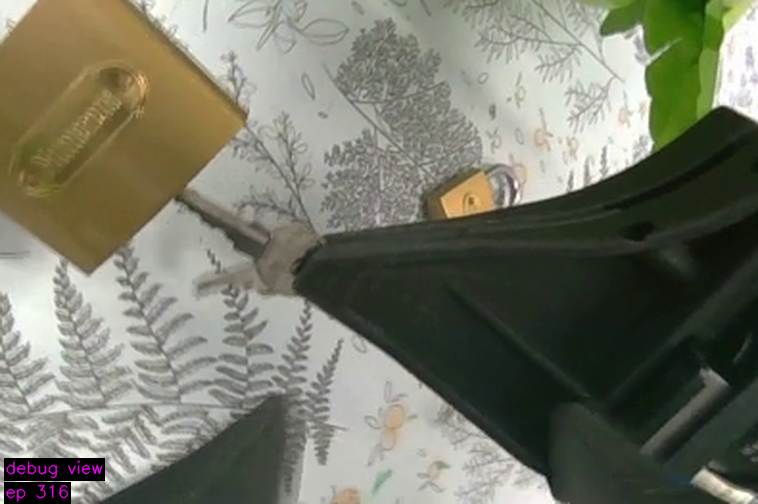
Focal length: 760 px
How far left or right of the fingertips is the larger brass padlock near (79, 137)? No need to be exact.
0.07 metres to the left.
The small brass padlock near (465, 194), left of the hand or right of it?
Right.
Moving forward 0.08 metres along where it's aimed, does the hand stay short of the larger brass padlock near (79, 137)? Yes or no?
No.
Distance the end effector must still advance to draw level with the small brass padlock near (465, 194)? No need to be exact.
0.16 metres.
